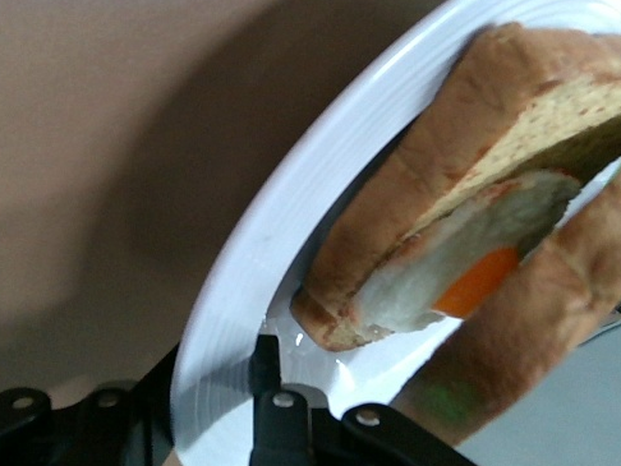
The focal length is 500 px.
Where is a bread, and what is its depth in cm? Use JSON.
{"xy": [530, 98], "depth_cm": 10.7}
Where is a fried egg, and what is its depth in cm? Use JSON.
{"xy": [444, 271], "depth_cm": 15.4}
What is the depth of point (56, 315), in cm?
13.9
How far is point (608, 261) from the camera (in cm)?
14.1
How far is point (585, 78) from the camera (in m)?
0.111
